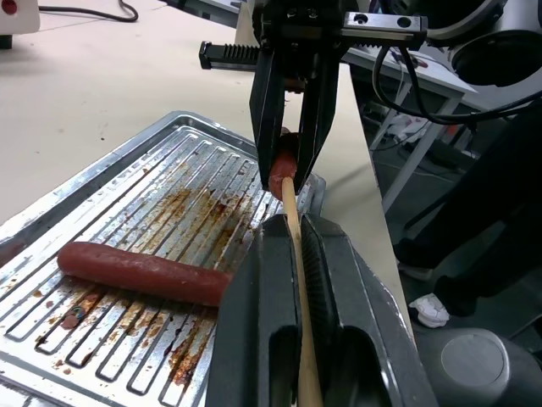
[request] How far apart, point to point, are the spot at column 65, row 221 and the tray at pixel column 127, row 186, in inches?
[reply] 1.7 in
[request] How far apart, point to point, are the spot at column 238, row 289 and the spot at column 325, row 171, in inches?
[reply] 9.4 in
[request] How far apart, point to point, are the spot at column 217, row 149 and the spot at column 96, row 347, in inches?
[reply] 6.6 in
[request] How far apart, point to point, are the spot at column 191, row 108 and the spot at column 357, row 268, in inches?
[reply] 11.1 in
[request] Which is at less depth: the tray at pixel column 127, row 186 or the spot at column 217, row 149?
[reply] the tray at pixel column 127, row 186
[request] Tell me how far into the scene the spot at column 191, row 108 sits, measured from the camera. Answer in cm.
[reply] 31.3 cm
